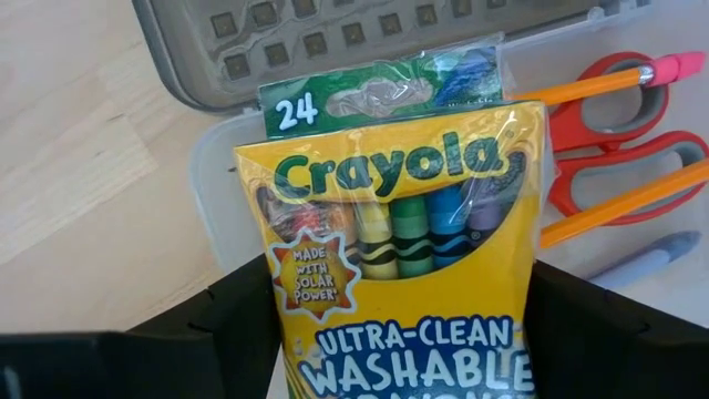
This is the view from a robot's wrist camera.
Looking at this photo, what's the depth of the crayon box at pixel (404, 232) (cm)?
~7.7cm
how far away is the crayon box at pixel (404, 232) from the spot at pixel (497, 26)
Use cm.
~13.6cm
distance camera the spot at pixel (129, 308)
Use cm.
~14.5cm
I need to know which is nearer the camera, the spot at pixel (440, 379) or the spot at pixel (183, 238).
The spot at pixel (440, 379)
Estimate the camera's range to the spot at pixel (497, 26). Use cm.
~16.5cm
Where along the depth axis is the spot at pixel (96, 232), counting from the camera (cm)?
~14.4cm
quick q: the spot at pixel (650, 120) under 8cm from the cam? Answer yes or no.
No
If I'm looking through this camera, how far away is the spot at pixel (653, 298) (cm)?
~17.0cm
